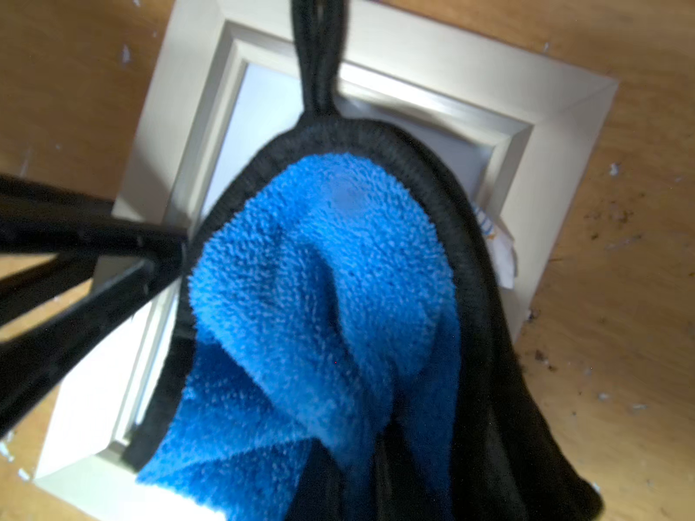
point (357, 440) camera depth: 7.3 cm
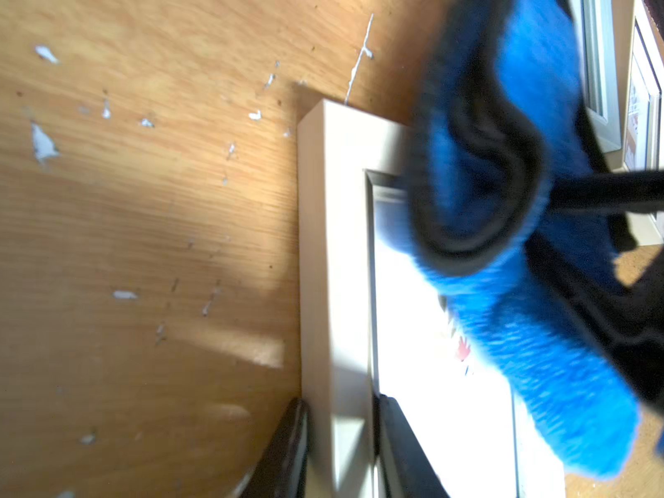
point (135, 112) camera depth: 7.6 cm
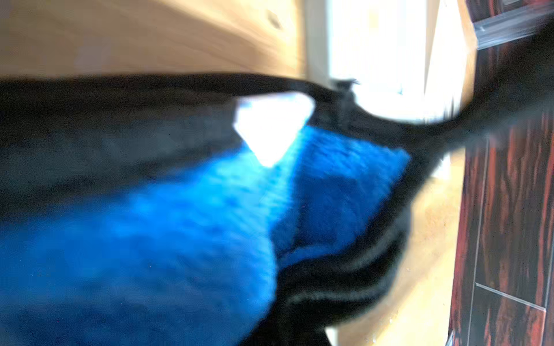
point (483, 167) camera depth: 49.1 cm
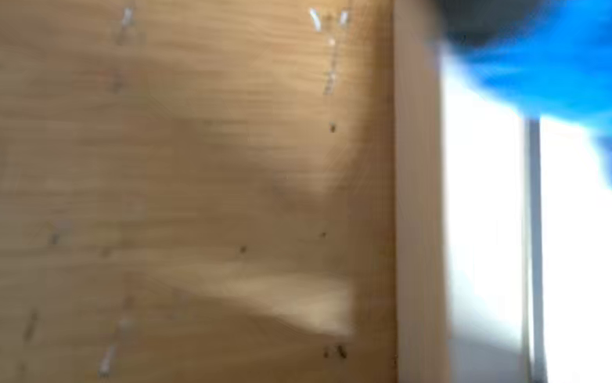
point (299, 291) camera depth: 9.6 cm
